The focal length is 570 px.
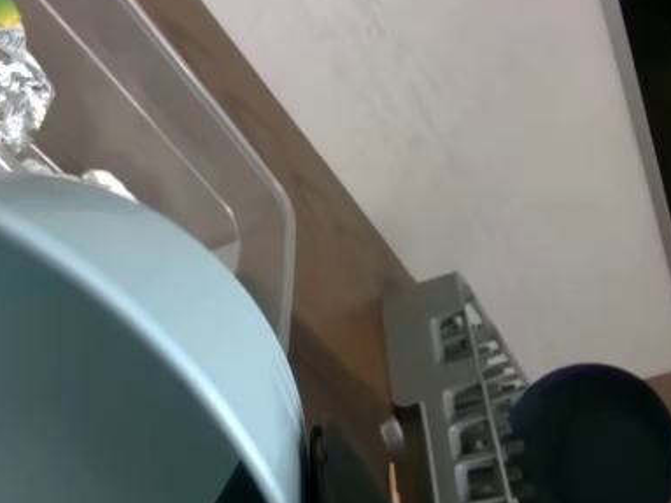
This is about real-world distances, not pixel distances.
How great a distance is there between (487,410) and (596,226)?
0.412 metres

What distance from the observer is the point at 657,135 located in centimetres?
75.6

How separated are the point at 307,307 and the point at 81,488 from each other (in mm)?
400

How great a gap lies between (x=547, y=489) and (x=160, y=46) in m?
0.630

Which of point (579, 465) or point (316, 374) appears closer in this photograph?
point (316, 374)

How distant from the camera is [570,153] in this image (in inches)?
29.63

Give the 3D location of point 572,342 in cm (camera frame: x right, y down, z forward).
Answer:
(43.2, 16.7, 106.9)

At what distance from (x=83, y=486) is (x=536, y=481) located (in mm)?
647

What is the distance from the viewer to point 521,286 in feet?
3.097

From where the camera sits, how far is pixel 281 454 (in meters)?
0.074

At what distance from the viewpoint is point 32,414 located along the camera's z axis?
0.128m

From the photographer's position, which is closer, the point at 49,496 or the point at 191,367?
the point at 191,367

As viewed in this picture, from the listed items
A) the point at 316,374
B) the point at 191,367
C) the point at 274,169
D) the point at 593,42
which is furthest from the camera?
the point at 593,42

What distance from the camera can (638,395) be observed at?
648 mm

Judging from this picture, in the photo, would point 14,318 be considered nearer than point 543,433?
Yes

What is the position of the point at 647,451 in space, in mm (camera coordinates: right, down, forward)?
(335, 215, 630)

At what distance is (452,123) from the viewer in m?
0.709

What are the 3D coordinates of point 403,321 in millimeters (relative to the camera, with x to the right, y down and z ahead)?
(81, 84, 690)

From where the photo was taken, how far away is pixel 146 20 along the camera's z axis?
25.7 cm

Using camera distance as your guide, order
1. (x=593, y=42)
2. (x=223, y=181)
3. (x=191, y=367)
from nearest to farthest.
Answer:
(x=191, y=367)
(x=223, y=181)
(x=593, y=42)

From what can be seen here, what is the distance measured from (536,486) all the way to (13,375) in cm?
66.4

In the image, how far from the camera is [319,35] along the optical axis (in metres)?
0.618
